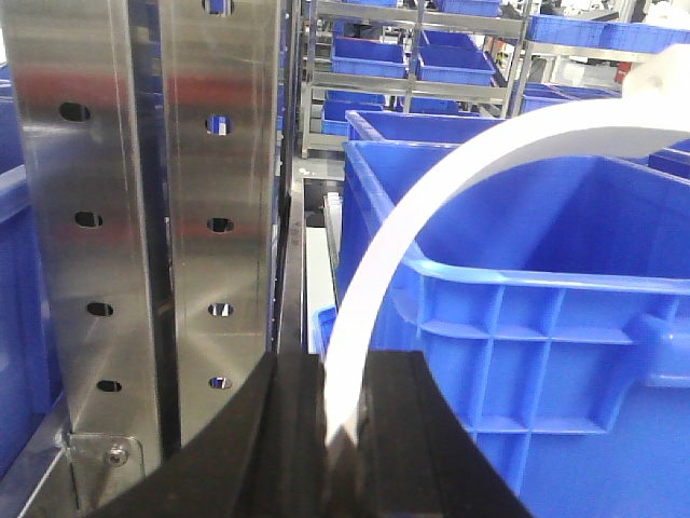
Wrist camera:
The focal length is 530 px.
What's the distance from my viewpoint to the pipe at [473, 161]?
It's roughly 108 mm from the lens.
whether pixel [385, 251] is farther from the viewer than the blue bin at [518, 356]
Return a boolean.
false
How far away from the viewer does pixel [484, 330] sit?
About 245 mm.
Quick one: depth of pixel [481, 471]?
It's roughly 74 mm from the lens.
Looking at this photo, what's the depth of pixel [426, 183]?
Approximately 111 mm.
Which would the camera see as farther away: pixel [83, 397] or pixel [475, 340]?
It's pixel [83, 397].
Straight-line distance, the blue bin at [518, 356] to pixel [426, 183]?
roughly 169 mm
